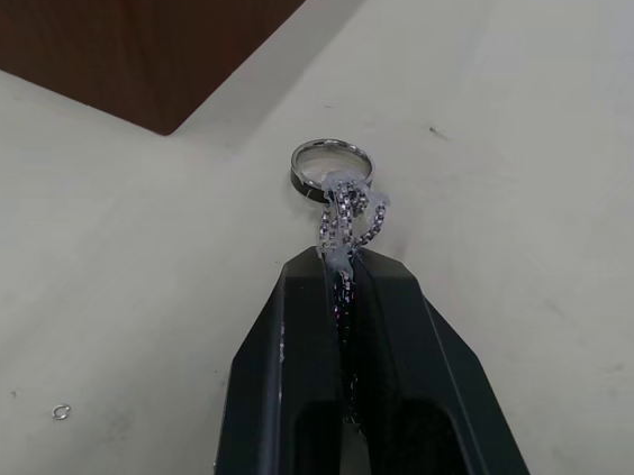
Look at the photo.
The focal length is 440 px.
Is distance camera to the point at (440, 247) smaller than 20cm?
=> yes
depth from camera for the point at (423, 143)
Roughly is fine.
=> 14cm
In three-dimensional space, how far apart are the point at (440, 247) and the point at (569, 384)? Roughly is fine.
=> 4cm
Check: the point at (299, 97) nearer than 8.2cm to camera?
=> no
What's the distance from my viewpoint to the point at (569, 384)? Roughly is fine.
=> 10cm
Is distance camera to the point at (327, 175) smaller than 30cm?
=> yes
